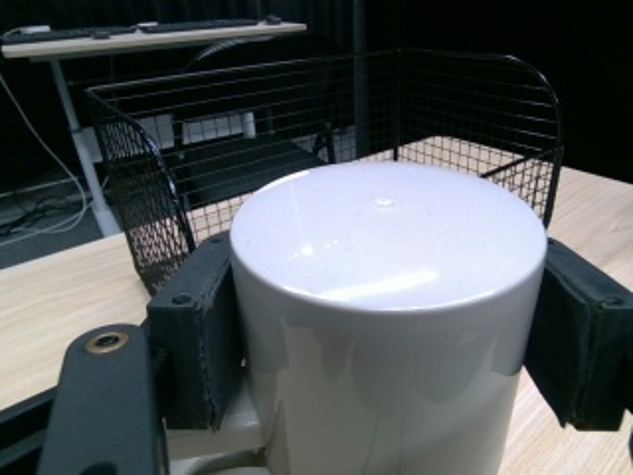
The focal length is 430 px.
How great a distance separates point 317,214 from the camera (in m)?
0.07

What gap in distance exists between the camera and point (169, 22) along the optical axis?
1952mm

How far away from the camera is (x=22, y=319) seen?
13.92 inches

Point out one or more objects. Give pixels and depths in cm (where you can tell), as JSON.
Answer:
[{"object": "white cylinder", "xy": [386, 297], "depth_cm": 5.3}, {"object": "basket", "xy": [149, 187]}]

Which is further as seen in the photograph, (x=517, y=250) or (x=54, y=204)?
(x=54, y=204)

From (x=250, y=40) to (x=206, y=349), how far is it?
0.96 m

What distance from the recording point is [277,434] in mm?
72

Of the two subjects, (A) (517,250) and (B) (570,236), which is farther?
(B) (570,236)

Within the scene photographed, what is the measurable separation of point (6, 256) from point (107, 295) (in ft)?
5.57

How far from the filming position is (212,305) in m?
0.07

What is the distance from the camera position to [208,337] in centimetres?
7.1

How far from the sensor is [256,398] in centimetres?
7.6

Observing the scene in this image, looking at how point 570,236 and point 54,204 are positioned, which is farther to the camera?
point 54,204

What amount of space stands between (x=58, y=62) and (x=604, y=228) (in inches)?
75.71

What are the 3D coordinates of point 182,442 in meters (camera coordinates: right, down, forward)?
(-0.023, 0.036, 0.076)

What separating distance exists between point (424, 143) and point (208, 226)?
0.41 meters

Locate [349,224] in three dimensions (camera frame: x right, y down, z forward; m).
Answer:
(0.005, -0.002, 0.069)

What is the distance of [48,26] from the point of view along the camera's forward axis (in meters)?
1.74
